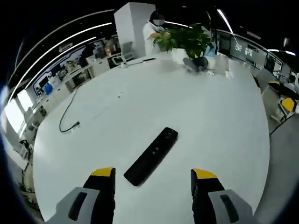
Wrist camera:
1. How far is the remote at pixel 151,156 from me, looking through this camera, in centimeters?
19.5 cm
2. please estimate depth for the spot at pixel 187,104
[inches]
12.0 in
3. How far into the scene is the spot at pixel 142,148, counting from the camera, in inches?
8.7 in
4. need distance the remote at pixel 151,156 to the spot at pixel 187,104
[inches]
8.0 in
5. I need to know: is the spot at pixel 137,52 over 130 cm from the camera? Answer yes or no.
Yes
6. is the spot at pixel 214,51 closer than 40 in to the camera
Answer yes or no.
Yes
